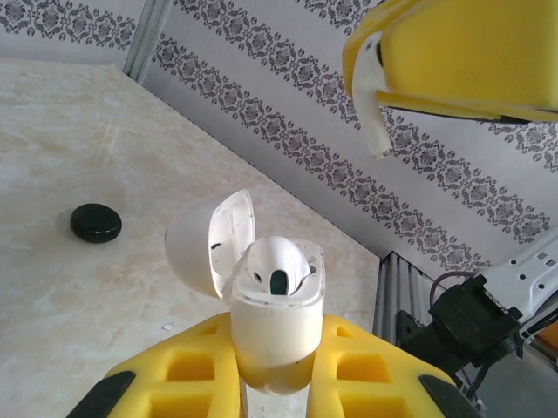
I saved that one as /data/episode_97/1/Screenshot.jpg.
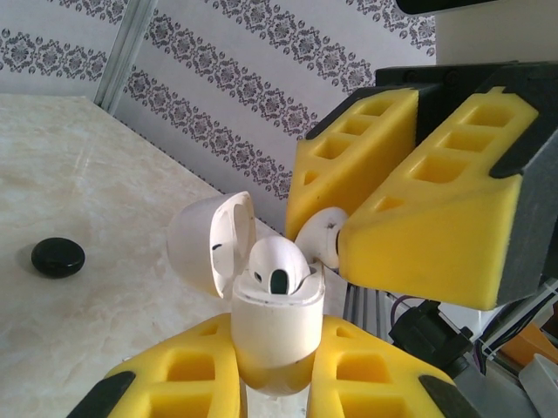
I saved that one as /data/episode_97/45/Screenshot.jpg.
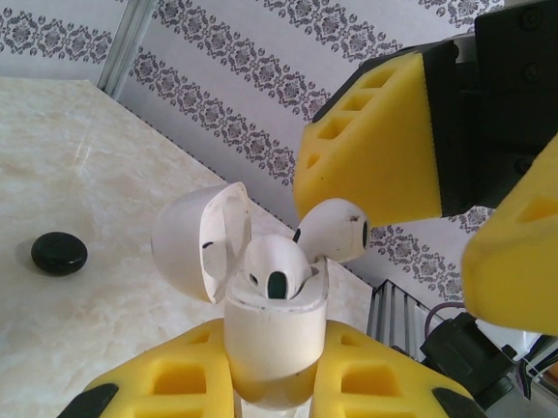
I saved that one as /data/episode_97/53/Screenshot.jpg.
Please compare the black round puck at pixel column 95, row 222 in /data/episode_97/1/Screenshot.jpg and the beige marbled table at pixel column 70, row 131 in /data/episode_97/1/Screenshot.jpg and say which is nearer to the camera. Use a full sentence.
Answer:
Measured from the camera, the closer of the black round puck at pixel column 95, row 222 in /data/episode_97/1/Screenshot.jpg and the beige marbled table at pixel column 70, row 131 in /data/episode_97/1/Screenshot.jpg is the black round puck.
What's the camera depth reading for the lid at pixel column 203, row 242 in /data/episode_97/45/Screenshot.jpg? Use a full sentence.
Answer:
The camera depth at the lid at pixel column 203, row 242 in /data/episode_97/45/Screenshot.jpg is 72 millimetres.
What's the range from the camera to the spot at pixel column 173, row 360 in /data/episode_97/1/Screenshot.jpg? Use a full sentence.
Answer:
The spot at pixel column 173, row 360 in /data/episode_97/1/Screenshot.jpg is at a depth of 68 millimetres.
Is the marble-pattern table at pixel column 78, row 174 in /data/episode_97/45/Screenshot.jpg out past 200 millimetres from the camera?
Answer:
Yep
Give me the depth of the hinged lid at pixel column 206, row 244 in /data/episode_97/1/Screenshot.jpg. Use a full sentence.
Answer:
The camera is separated from the hinged lid at pixel column 206, row 244 in /data/episode_97/1/Screenshot.jpg by 72 millimetres.
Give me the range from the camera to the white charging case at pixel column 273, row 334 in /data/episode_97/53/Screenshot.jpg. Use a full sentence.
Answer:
The white charging case at pixel column 273, row 334 in /data/episode_97/53/Screenshot.jpg has a depth from the camera of 68 millimetres.
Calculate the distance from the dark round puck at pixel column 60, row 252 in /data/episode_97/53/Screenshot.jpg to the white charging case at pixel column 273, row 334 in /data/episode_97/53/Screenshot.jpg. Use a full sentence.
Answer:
From the dark round puck at pixel column 60, row 252 in /data/episode_97/53/Screenshot.jpg to the white charging case at pixel column 273, row 334 in /data/episode_97/53/Screenshot.jpg it is 356 millimetres.
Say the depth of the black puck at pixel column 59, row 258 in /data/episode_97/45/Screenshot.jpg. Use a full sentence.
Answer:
The black puck at pixel column 59, row 258 in /data/episode_97/45/Screenshot.jpg is at a depth of 349 millimetres.
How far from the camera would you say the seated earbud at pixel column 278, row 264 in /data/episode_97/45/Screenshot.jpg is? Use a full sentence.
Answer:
The picture puts the seated earbud at pixel column 278, row 264 in /data/episode_97/45/Screenshot.jpg at a depth of 72 millimetres.
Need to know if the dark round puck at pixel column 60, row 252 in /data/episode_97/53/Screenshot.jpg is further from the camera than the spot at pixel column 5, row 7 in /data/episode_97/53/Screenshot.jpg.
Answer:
Nope
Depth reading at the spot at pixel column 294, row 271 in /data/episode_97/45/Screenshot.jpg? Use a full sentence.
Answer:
Along the camera's viewing axis, the spot at pixel column 294, row 271 in /data/episode_97/45/Screenshot.jpg is 74 millimetres out.
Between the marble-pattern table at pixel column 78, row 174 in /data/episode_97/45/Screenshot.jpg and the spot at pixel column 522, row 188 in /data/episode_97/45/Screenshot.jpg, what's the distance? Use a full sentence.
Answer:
The real-world distance between the marble-pattern table at pixel column 78, row 174 in /data/episode_97/45/Screenshot.jpg and the spot at pixel column 522, row 188 in /data/episode_97/45/Screenshot.jpg is approximately 568 millimetres.
